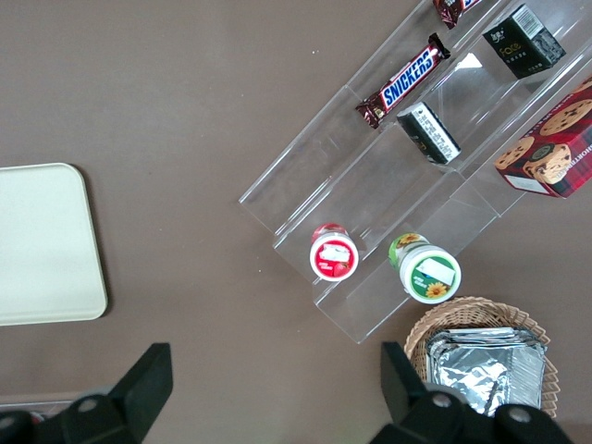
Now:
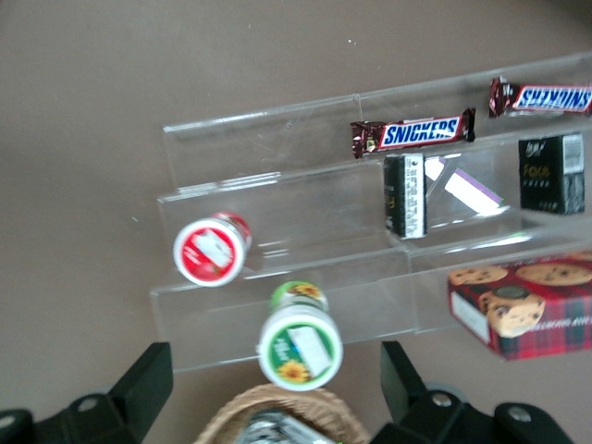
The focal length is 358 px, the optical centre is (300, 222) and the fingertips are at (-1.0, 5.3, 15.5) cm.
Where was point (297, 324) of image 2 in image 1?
[419, 262]
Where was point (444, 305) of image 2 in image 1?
[506, 185]
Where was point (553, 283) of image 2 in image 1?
[568, 125]
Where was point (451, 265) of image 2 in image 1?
[492, 154]
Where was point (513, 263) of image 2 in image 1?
[535, 125]
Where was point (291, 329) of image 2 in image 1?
[418, 267]
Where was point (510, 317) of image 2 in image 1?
[550, 169]
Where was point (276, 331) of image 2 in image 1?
[410, 274]
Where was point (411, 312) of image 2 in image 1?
[486, 205]
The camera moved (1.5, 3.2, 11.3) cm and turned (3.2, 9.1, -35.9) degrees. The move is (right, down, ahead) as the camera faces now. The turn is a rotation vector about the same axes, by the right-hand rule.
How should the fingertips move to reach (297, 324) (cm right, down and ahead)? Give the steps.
In image 1: (419, 262)
Lens distortion: small
With the camera's turn undone = (419, 262) rotated by (-3.2, -9.1, 35.9) degrees = (313, 324)
Shift in x = 313 - 297 = 16 px
Pixels from centre = 313 - 300 = 13 px
Depth = (focal length × move right - pixels from centre × move ahead) / shift = (358 × 1.5 - 13 × 11.3) / 16 = (537 - 146.9) / 16 = 390.1 / 16 = 24.4 cm
Right of the camera = (x - centre x) × depth / focal length = (297 - 300) × 24.4 / 358 = -0.2 cm
Down from the camera = (y - centre y) × depth / focal length = (324 - 222) × 24.4 / 358 = 7.0 cm
Offset = (right, down, depth) - fingertips = (-0.2, 7.0, 24.4) - (-1.0, 5.3, 15.5) = (0.8, 1.7, 8.9) cm
Is that point where the fingertips would close? no
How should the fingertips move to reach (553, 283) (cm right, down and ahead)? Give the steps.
In image 1: (568, 125)
Lens distortion: small
With the camera's turn undone = (568, 125) rotated by (-3.2, -9.1, 35.9) degrees = (490, 294)
Shift in x = 490 - 553 = -63 px
Pixels from centre = 490 - 300 = 190 px
Depth = (focal length × move right - pixels from centre × move ahead) / shift = (358 × 1.5 - 190 × 11.3) / (-63) = (537 - 2147) / (-63) = -1610 / (-63) = 25.6 cm
Right of the camera ≈ 18.4 cm
Down from the camera ≈ 4.4 cm
Offset = (right, down, depth) - fingertips = (18.4, 4.4, 25.6) - (-1.0, 5.3, 15.5) = (19.4, -0.9, 10.1) cm
Is that point where the fingertips would close? no
